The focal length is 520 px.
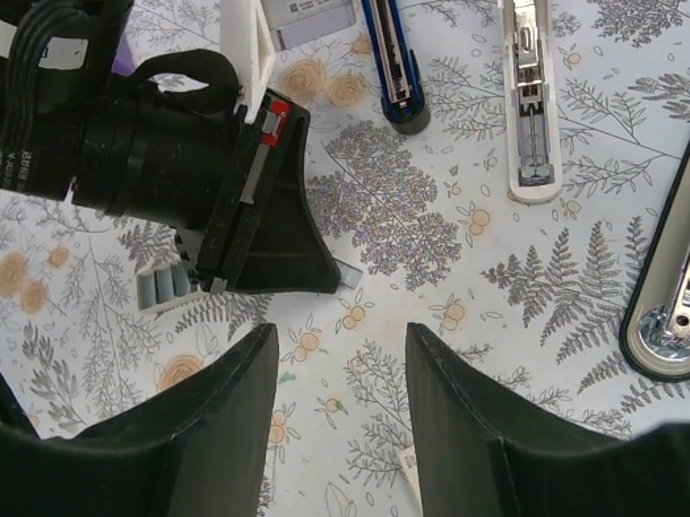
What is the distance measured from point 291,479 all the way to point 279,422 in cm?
3.4

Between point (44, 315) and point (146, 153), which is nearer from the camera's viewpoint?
point (146, 153)

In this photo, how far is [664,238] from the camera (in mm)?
269

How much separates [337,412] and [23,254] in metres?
0.325

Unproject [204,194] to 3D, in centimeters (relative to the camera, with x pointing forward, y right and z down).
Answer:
(23.5, -6.4, -2.9)

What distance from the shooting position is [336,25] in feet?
0.742

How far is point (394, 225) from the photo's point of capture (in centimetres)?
33.4

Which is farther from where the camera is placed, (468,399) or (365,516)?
(365,516)

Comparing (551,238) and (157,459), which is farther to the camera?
(551,238)

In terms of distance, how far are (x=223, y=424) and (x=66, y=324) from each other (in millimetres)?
384

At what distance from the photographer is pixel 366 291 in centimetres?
32.8

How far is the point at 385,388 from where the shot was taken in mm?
306

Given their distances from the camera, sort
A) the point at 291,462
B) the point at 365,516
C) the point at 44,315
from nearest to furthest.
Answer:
the point at 365,516 < the point at 291,462 < the point at 44,315

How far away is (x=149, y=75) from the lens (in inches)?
8.13

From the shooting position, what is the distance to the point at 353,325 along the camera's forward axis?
12.77 inches

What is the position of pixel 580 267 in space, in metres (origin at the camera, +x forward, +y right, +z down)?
(0.288, 0.131, 0.005)

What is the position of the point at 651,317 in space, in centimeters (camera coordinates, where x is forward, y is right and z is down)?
(25.9, 15.5, 3.0)

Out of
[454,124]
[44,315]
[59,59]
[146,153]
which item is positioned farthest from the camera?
[44,315]

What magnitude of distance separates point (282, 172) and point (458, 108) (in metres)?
0.150

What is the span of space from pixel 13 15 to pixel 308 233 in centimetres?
16.5

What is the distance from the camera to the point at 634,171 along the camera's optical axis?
0.292 metres

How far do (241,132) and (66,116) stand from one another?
68 mm

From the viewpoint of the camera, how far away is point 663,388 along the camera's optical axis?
257mm
